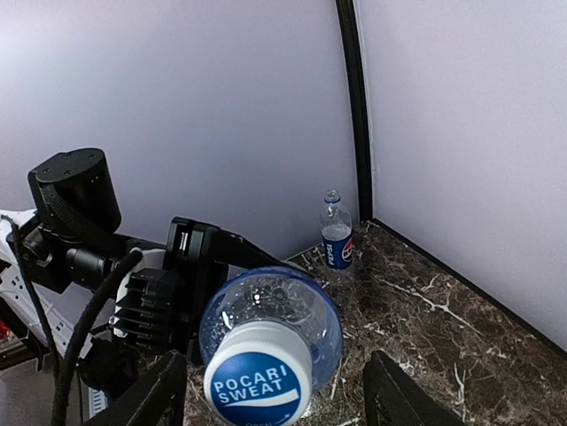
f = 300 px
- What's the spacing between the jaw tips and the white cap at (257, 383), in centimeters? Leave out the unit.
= 2.6
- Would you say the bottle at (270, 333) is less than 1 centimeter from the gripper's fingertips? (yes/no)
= No
